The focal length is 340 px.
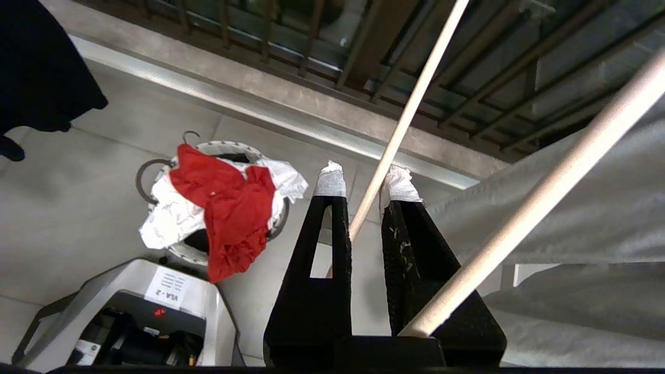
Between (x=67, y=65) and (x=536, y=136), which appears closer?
(x=67, y=65)

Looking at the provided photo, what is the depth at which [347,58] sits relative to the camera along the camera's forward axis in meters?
1.01

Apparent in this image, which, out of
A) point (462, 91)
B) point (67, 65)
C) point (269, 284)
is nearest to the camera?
point (67, 65)

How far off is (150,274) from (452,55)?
1.03 meters

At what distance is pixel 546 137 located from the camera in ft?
3.74

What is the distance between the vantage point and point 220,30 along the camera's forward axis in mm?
1041

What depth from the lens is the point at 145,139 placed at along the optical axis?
124.9cm

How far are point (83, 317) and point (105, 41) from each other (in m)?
0.82

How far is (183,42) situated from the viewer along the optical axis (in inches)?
42.73

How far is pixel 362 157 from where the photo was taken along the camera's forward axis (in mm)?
1369

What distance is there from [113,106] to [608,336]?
4.884 feet

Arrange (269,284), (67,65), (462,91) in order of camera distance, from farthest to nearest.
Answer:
1. (269,284)
2. (462,91)
3. (67,65)

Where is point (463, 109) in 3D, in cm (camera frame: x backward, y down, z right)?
(-106.9, -25.0, 40.8)

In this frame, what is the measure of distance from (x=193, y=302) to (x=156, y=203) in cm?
30.2

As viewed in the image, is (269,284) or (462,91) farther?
(269,284)

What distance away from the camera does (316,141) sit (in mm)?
1331

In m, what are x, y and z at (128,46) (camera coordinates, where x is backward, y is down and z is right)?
(-1.055, -0.448, -0.647)

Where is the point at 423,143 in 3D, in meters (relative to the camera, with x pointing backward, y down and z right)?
(-1.193, -0.161, 0.312)

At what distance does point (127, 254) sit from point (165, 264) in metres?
0.24

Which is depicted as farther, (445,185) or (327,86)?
(445,185)

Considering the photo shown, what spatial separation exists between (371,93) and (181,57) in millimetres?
624

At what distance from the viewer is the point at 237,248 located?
900 mm

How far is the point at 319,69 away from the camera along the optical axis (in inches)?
43.51
